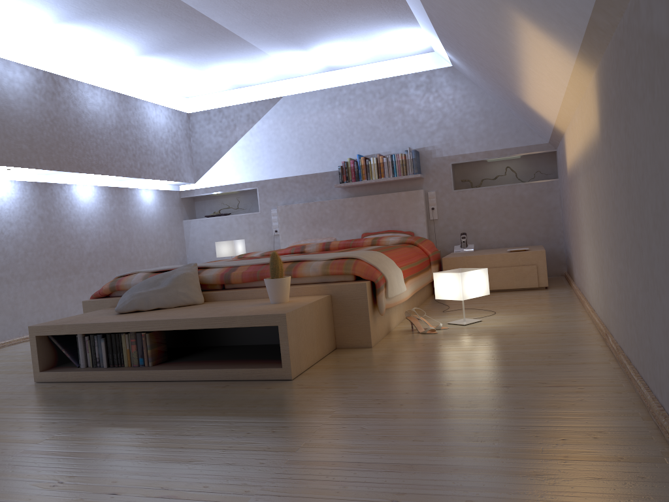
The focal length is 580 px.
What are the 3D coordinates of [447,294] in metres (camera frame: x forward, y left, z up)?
(3.58, -0.70, -0.27)

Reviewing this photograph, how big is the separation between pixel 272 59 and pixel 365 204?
1.73m

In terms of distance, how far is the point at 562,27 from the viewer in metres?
2.33

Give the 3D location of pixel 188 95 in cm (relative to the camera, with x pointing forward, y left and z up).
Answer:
(674, 170, 180)

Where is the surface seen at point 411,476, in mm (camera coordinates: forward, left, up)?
(1506, -199, -587)

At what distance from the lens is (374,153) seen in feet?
20.3

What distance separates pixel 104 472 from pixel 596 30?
7.27 ft

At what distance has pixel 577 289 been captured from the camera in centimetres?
434

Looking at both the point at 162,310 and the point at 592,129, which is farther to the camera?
the point at 162,310

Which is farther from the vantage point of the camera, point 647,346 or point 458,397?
point 458,397

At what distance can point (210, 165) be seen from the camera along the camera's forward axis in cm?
681

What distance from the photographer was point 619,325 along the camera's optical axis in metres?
2.43

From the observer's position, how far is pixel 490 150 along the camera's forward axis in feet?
19.1

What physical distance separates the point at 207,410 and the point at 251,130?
4795mm

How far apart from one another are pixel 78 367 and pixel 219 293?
33.6 inches

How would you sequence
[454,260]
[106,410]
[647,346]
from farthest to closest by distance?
[454,260]
[106,410]
[647,346]

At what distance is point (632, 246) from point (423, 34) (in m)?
3.90

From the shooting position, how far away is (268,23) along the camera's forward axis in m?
4.70

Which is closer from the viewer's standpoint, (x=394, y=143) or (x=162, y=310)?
(x=162, y=310)

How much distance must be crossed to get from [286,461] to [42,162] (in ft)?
13.1

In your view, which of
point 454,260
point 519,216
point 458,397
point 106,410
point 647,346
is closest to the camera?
point 647,346

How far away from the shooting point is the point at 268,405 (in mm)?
2266

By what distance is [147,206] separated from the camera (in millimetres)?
6332
